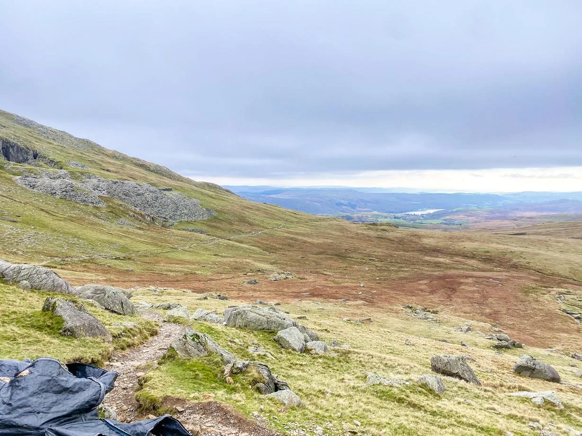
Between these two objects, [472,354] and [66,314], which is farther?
[472,354]

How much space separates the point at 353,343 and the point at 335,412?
1861cm

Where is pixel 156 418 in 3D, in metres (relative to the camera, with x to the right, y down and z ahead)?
(-4.42, 6.60, 9.89)

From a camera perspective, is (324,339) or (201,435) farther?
(324,339)

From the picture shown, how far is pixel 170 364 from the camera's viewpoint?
59.4 ft

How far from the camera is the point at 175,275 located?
7131 cm

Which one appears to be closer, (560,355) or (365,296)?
(560,355)

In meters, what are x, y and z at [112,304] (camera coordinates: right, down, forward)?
(-17.22, 8.34, 29.05)

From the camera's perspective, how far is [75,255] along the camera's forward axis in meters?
71.8

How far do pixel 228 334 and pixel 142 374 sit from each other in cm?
1153

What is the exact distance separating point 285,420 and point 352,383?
941 cm

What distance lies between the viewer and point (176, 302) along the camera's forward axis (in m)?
39.5

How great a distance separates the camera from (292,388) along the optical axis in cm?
1881

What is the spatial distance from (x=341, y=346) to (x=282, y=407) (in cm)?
1781

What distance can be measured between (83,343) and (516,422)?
90.8ft

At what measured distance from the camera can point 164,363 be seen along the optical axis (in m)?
18.2

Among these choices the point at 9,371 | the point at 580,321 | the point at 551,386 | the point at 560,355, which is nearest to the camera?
the point at 9,371

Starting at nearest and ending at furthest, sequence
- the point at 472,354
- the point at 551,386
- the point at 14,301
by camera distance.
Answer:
the point at 14,301 < the point at 551,386 < the point at 472,354

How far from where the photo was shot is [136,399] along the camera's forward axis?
46.0 feet

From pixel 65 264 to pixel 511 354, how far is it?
79.4 meters

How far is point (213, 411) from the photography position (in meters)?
13.4

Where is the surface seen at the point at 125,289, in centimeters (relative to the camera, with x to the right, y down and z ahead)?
(-2812, 1209, 5109)

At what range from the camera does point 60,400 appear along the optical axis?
30.6 ft
